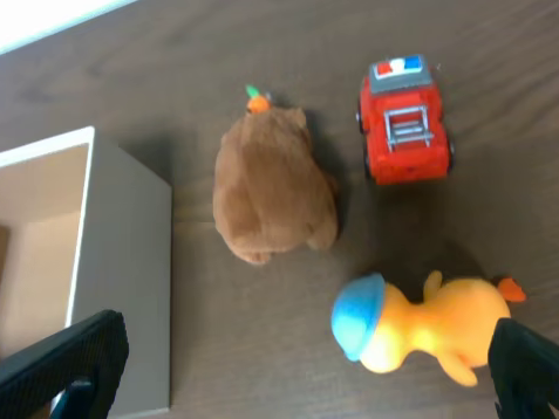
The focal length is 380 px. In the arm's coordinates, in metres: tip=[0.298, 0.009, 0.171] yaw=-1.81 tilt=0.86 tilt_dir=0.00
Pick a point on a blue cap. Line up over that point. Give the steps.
Blue cap: pixel (359, 303)
Where the gripper would land: (366, 359)
Offset right in the image ~ -0.001 m
Offset up in the image ~ 0.031 m
Image right, in the arm's axes = (cos(yaw), sin(yaw)) = (cos(-1.81), sin(-1.81)) = (-0.237, -0.972)
Image up, in the arm's axes = (-sin(yaw), cos(yaw)) = (0.972, -0.237)
Move = offset right * image right + offset up * image up = -0.001 * (-0.237, -0.972) + 0.031 * (0.972, -0.237) = (0.030, -0.006) m
Goal = tip + move = (0.298, 0.009) + (0.030, -0.006) = (0.328, 0.003) m
Distance to move = sqrt(0.030**2 + (-0.006)**2) = 0.031 m
Lined up to begin with (within 0.02 m)? 0.031 >= 0.02, so no
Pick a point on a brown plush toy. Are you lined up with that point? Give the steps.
Brown plush toy: pixel (273, 198)
Where the gripper would land: (366, 359)
Offset right in the image ~ -0.048 m
Offset up in the image ~ 0.093 m
Image right, in the arm's axes = (cos(yaw), sin(yaw)) = (cos(-1.81), sin(-1.81)) = (-0.237, -0.972)
Image up, in the arm's axes = (-sin(yaw), cos(yaw)) = (0.972, -0.237)
Move = offset right * image right + offset up * image up = -0.048 * (-0.237, -0.972) + 0.093 * (0.972, -0.237) = (0.102, 0.025) m
Goal = tip + move = (0.298, 0.009) + (0.102, 0.025) = (0.400, 0.034) m
Distance to move = sqrt(0.102**2 + 0.025**2) = 0.105 m
Lined up (within 0.02 m)? 0.105 >= 0.02, so no
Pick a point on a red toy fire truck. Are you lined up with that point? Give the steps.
Red toy fire truck: pixel (408, 149)
Where the gripper would land: (366, 359)
Offset right in the image ~ 0.037 m
Offset up in the image ~ 0.127 m
Image right, in the arm's axes = (cos(yaw), sin(yaw)) = (cos(-1.81), sin(-1.81)) = (-0.237, -0.972)
Image up, in the arm's axes = (-sin(yaw), cos(yaw)) = (0.972, -0.237)
Move = offset right * image right + offset up * image up = 0.037 * (-0.237, -0.972) + 0.127 * (0.972, -0.237) = (0.115, -0.066) m
Goal = tip + move = (0.298, 0.009) + (0.115, -0.066) = (0.413, -0.057) m
Distance to move = sqrt(0.115**2 + (-0.066)**2) = 0.133 m
Lined up (within 0.02 m)? 0.133 >= 0.02, so no
